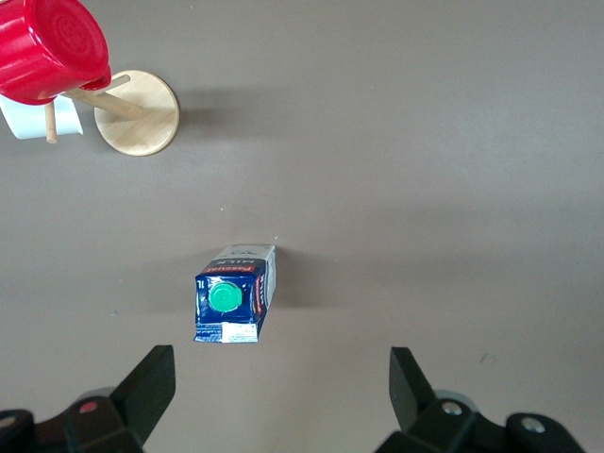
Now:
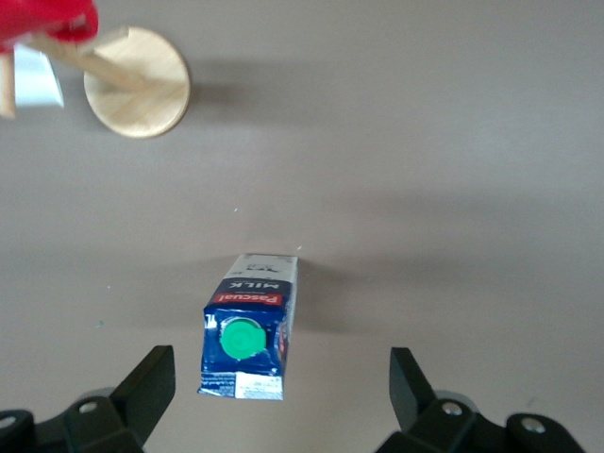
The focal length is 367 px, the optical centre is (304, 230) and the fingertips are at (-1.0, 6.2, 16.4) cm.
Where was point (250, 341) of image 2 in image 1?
[231, 298]
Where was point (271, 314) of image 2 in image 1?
[246, 278]
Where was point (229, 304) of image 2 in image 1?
[215, 273]
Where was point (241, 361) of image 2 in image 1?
[225, 314]
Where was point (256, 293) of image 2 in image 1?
[235, 265]
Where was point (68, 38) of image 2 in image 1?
[90, 87]
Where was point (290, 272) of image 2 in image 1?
[266, 254]
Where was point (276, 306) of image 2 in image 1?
[250, 272]
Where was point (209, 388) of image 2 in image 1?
[202, 336]
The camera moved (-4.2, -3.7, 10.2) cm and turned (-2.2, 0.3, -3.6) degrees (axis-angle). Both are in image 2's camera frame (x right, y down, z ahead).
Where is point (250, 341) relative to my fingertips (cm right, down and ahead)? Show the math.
In image 1: (231, 298)
Lens distortion: small
With the camera's turn undone = (231, 298) rotated by (2.2, -0.3, 3.6) degrees = (226, 279)
Shift in y = 279 - 341 = -62 px
Pixels from centre = 279 - 230 = 49 px
Depth = (focal length * move down - pixels from centre * move ahead) / shift = (367 * (-3.7) - 49 * 10.2) / (-62) = (-1357.9 - 499.8) / (-62) = -1857.7 / (-62) = 30.0 cm
Right of the camera = (x - centre x) * depth / focal length = (250 - 304) * 30.0 / 367 = -4.4 cm
Down from the camera = (y - centre y) * depth / focal length = (341 - 230) * 30.0 / 367 = 9.1 cm
From the fingertips = (right, down, depth) - fingertips = (-4.4, 9.1, 30.0) - (-1.0, 6.2, 16.4) = (-3.4, 2.9, 13.6) cm
Between the fingers? no
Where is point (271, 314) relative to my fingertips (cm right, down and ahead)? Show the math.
In image 1: (246, 278)
Lens distortion: small
With the camera's turn undone = (246, 278) rotated by (2.2, -0.3, 3.6) degrees = (242, 260)
Shift in y = 260 - 314 = -54 px
Pixels from centre = 260 - 230 = 30 px
Depth = (focal length * move down - pixels from centre * move ahead) / shift = (367 * (-3.7) - 30 * 10.2) / (-54) = (-1357.9 - 306) / (-54) = -1663.9 / (-54) = 30.8 cm
Right of the camera = (x - centre x) * depth / focal length = (271 - 304) * 30.8 / 367 = -2.8 cm
Down from the camera = (y - centre y) * depth / focal length = (314 - 230) * 30.8 / 367 = 7.0 cm
From the fingertips = (right, down, depth) - fingertips = (-2.8, 7.0, 30.8) - (-1.0, 6.2, 16.4) = (-1.8, 0.8, 14.4) cm
Between the fingers? no
